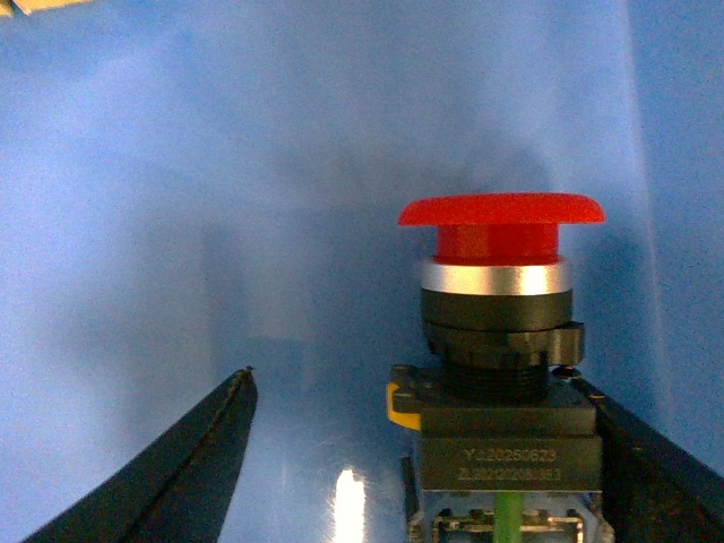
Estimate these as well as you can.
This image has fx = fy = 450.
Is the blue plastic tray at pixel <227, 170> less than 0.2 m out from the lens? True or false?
true
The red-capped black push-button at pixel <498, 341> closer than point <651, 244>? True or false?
true
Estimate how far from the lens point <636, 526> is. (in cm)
roughly 7.7 cm
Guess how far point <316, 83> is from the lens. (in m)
roughly 0.117 m
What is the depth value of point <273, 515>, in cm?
roughly 11.8 cm
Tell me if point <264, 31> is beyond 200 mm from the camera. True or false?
false
